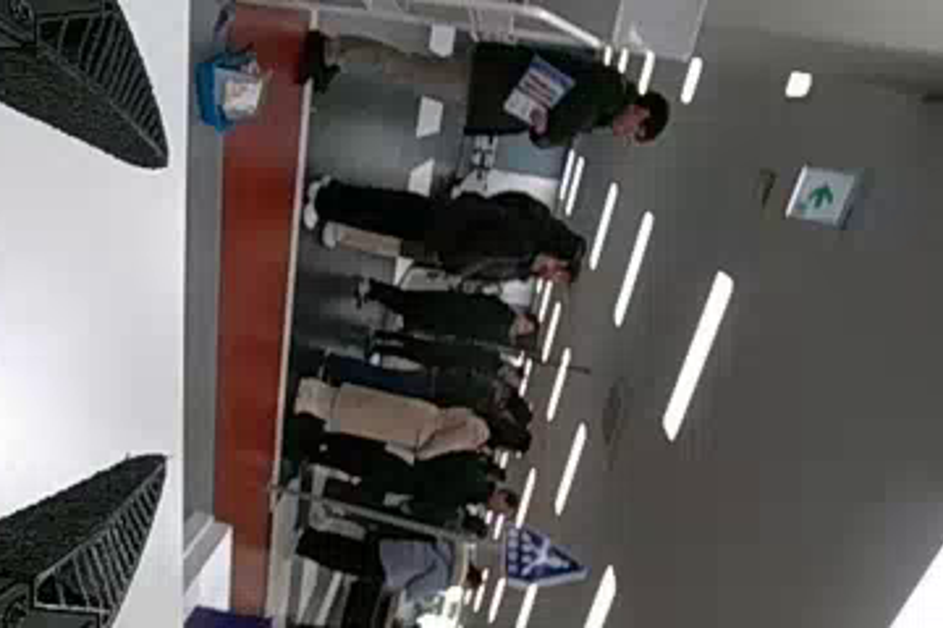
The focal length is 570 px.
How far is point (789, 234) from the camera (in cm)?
320.1
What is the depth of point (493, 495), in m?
4.00
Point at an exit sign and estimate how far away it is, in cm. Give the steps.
Pixel: (823, 197)
Edge pixels: (816, 221), (827, 170)
Apparent size = √((827 - 816)² + (221 - 170)²) = 52 px
Physical size ≈ 23.7 cm
Depth = focal length · physical size / apparent size = 570 · 23.7 / 52 = 259.8 cm
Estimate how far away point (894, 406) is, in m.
2.21
